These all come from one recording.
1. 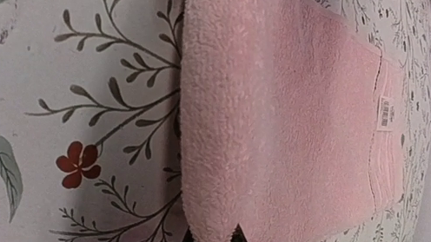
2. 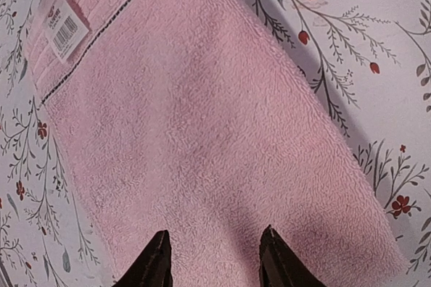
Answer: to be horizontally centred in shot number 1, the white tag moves left.
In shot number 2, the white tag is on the left.
